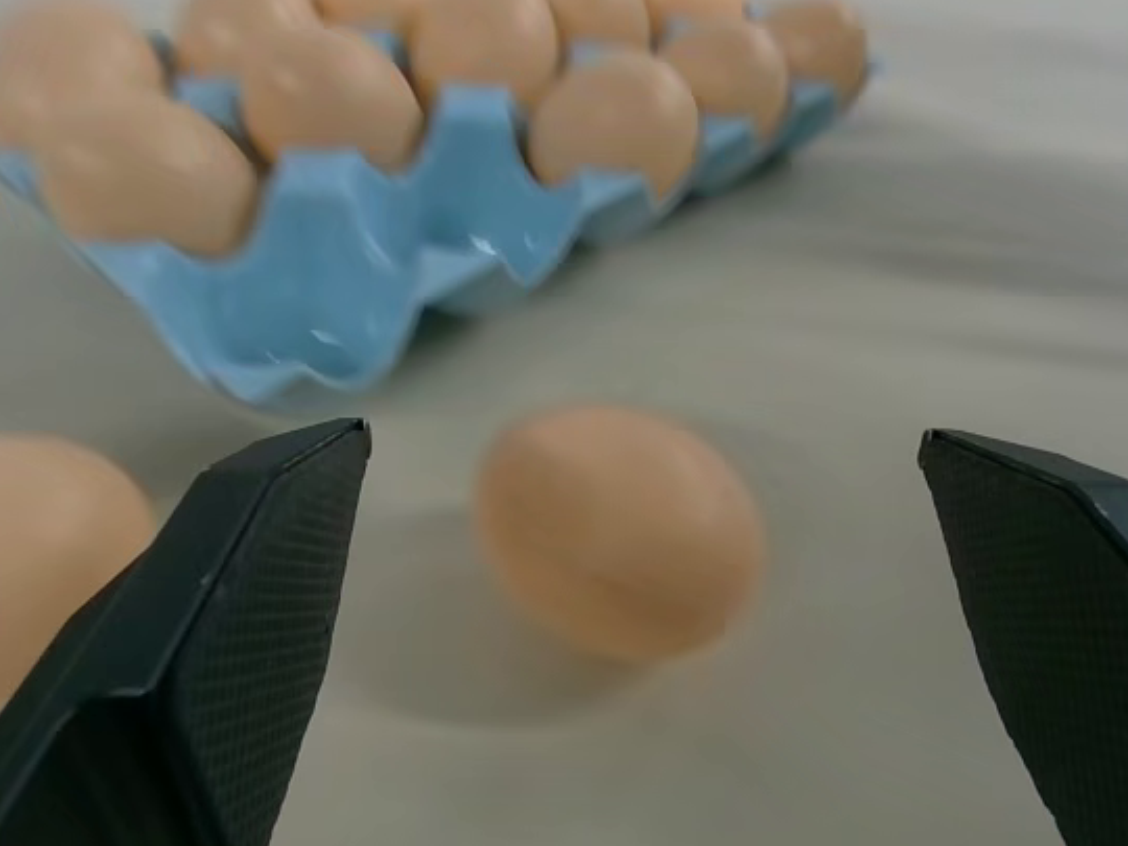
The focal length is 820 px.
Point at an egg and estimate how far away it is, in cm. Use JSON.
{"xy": [621, 537], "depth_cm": 12.4}
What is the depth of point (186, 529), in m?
0.068
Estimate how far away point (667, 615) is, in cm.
12.4
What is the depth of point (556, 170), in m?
0.208
